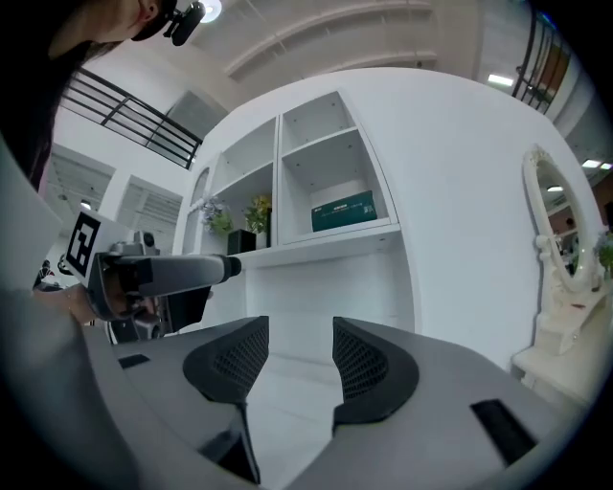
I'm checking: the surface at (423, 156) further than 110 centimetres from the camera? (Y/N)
N

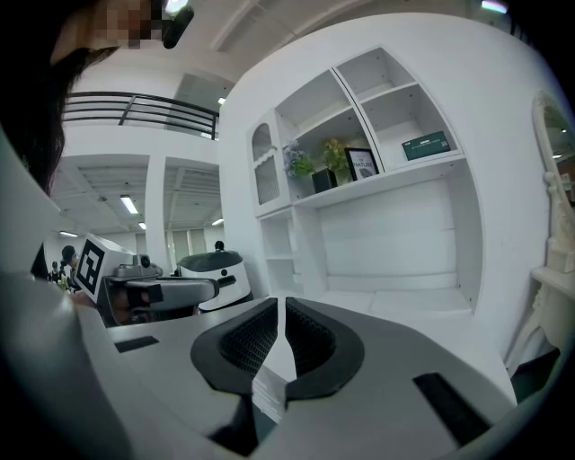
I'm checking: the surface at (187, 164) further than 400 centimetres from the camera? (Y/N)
N

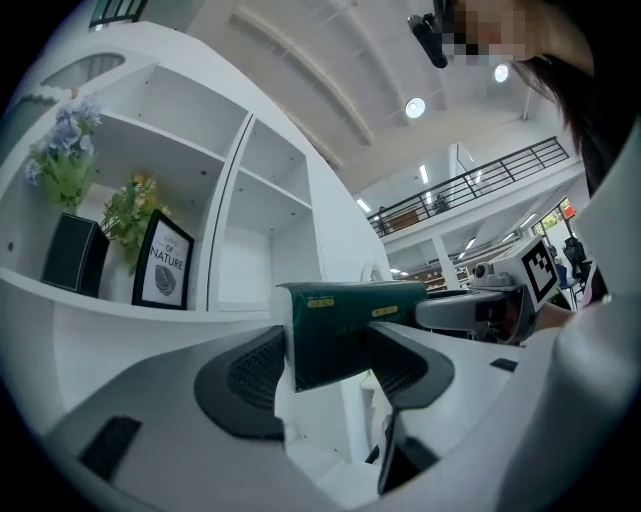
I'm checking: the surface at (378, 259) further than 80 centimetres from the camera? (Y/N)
Y

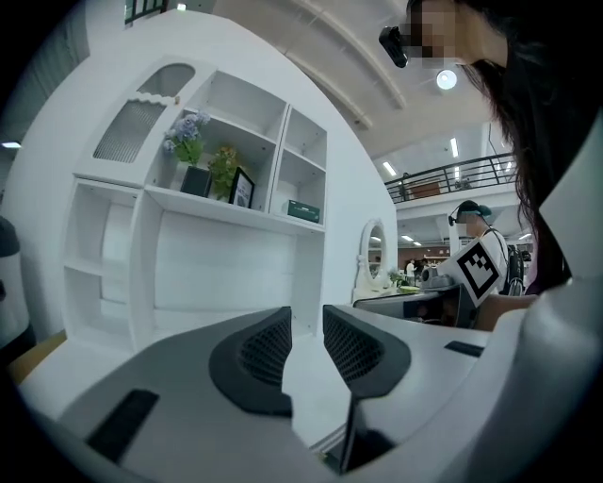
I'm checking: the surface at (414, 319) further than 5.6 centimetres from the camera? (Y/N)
Y

